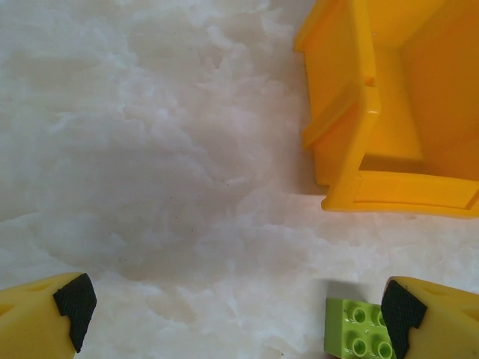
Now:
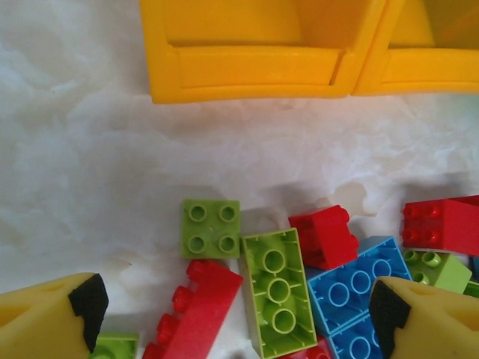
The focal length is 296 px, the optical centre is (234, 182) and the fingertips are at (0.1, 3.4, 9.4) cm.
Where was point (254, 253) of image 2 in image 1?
out of view
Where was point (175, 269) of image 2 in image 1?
out of view
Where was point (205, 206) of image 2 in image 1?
[365, 310]
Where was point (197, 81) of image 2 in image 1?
[366, 197]
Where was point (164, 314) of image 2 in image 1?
out of view
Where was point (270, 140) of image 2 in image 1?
[398, 247]
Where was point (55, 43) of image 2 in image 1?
[231, 142]
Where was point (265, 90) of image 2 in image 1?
[412, 209]
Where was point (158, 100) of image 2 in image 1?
[329, 208]
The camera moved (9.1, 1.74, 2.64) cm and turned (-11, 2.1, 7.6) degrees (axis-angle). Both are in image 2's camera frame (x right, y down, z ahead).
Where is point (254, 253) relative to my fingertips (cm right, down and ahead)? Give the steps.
In image 1: out of view, so can't triangulate
Depth: about 17.0 cm
Right of the camera = (x - centre x) * depth / focal length = (254 - 234) * 17.0 / 296 = 1.1 cm
Down from the camera = (y - centre y) * depth / focal length = (253 - 182) * 17.0 / 296 = 4.1 cm
Offset = (right, down, depth) - fingertips = (1.1, 4.1, 17.0) - (0.1, 3.4, 9.4) = (1.0, 0.7, 7.6) cm
Is that point where the fingertips would close? no
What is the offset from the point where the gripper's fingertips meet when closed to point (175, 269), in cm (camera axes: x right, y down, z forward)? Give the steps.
In image 1: out of view, so can't triangulate
Depth: about 16.9 cm
Right of the camera = (x - centre x) * depth / focal length = (175 - 234) * 16.9 / 296 = -3.4 cm
Down from the camera = (y - centre y) * depth / focal length = (269 - 182) * 16.9 / 296 = 5.0 cm
Offset = (right, down, depth) - fingertips = (-3.4, 5.0, 16.9) - (0.1, 3.4, 9.4) = (-3.5, 1.6, 7.5) cm
Is that point where the fingertips would close? no
